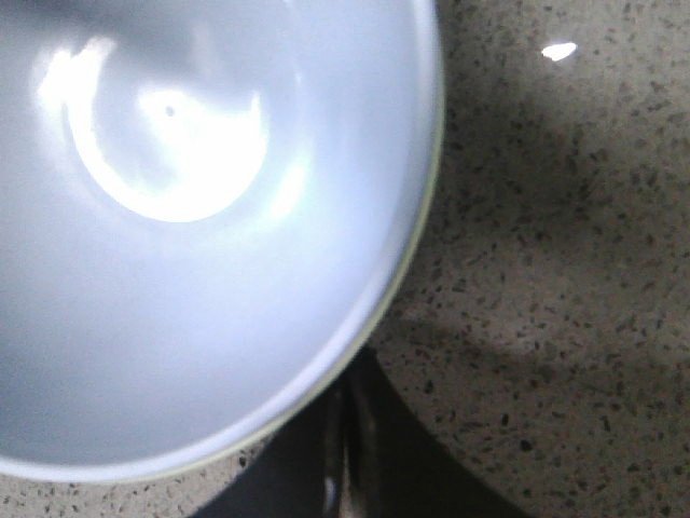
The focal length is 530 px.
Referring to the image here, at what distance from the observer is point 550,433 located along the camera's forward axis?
0.131 m

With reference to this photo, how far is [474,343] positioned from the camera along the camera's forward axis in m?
0.136

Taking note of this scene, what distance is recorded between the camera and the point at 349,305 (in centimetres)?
9.4

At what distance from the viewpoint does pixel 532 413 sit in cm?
13.2

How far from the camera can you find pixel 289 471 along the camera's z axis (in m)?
0.071

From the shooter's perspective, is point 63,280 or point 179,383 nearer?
point 179,383

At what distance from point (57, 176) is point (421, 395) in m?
0.114

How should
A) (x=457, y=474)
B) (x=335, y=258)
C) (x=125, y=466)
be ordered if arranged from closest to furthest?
(x=457, y=474)
(x=125, y=466)
(x=335, y=258)

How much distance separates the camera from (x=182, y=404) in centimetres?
10.5

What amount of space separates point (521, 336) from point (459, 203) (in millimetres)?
37

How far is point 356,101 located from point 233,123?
0.130ft

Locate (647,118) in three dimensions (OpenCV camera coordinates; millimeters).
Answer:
(74, -31, 130)

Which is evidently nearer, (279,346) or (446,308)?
(279,346)

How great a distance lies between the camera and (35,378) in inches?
4.44

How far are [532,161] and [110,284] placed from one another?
112 millimetres

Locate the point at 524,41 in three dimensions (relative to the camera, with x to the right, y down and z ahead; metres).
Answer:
(0.047, -0.052, 0.137)

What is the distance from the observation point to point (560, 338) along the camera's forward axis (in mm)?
132

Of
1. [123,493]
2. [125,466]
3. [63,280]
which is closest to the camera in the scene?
[125,466]

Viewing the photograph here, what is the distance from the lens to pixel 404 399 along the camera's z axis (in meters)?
0.139

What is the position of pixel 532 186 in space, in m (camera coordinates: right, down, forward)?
(0.048, -0.015, 0.135)

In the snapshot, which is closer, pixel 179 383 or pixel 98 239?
pixel 179 383

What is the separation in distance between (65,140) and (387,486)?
129 millimetres

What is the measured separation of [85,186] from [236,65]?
0.176 feet
